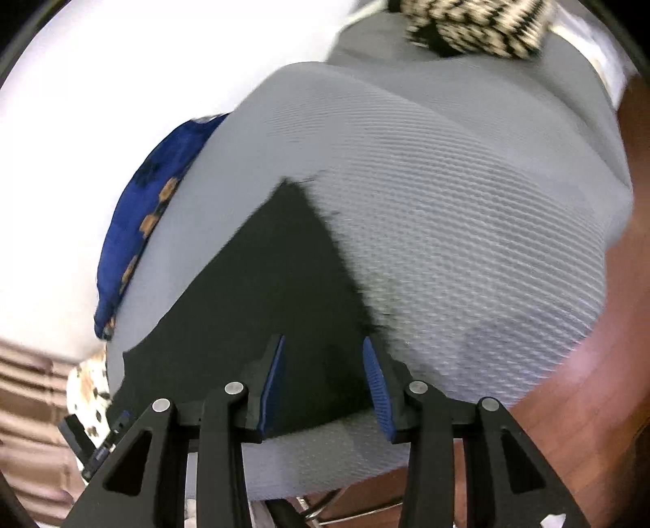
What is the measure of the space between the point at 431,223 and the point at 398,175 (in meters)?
0.048

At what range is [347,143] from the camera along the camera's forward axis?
0.202 meters

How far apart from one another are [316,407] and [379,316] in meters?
0.071

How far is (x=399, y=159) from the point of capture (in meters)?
0.165

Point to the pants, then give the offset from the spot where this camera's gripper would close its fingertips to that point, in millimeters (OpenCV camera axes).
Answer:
(284, 264), offset (-31, -45, 65)

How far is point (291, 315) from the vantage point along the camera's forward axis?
6.94 inches

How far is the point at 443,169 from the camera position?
14.3 cm

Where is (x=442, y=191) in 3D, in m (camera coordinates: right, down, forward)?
(0.075, -0.053, 0.139)

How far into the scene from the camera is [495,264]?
0.110 metres

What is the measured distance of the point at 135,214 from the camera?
45.0 cm

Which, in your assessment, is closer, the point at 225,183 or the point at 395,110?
the point at 395,110

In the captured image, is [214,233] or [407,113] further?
[214,233]

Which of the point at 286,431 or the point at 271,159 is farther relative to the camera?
the point at 271,159

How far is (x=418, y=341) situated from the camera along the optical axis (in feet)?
0.409

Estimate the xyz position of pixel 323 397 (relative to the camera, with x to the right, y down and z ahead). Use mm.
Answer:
(0, 77, 144)

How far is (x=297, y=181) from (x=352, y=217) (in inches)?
3.15

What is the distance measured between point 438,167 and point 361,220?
67mm

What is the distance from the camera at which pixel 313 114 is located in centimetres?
24.9
